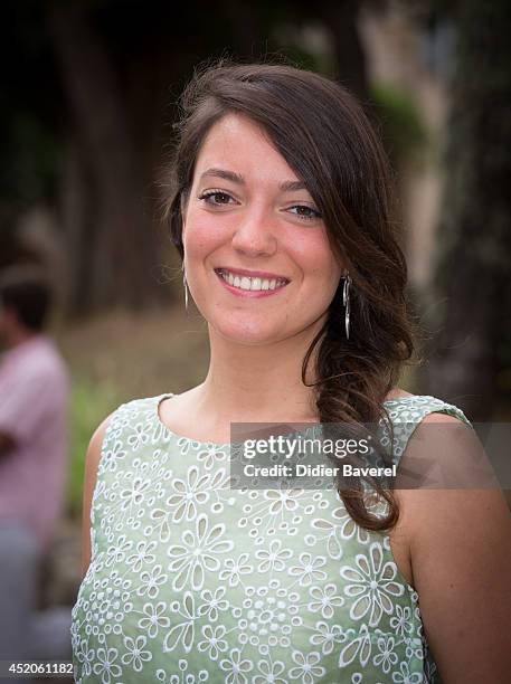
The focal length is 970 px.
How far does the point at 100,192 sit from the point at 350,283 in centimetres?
1175

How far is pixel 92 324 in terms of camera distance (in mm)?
11672

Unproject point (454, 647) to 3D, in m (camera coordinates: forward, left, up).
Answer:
(1.84, -0.38, -0.58)

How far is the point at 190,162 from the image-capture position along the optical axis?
2227mm

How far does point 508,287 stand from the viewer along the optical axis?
4.71 meters

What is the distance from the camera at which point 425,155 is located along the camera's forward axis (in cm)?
1922

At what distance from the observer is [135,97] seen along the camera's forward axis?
527 inches

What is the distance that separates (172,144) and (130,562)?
4.01 feet

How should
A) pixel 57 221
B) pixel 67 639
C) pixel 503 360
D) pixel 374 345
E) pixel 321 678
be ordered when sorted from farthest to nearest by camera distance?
pixel 57 221 > pixel 503 360 > pixel 67 639 > pixel 374 345 > pixel 321 678

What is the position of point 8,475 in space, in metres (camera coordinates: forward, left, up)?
(4.57, 1.16, -0.63)

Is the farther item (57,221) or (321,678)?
(57,221)

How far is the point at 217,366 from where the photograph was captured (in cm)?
225

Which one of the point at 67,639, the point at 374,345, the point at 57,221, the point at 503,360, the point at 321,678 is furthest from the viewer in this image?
the point at 57,221

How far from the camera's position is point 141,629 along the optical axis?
6.49ft

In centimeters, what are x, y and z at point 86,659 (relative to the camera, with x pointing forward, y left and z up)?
(207, 36, -68)

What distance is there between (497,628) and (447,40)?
5.90m

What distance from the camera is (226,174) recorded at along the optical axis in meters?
2.06

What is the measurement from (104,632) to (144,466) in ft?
1.30

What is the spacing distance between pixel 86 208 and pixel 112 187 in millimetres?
2693

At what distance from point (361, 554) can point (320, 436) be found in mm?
295

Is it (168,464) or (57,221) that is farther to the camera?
(57,221)

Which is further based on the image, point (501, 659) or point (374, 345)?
point (374, 345)

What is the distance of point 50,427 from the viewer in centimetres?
469
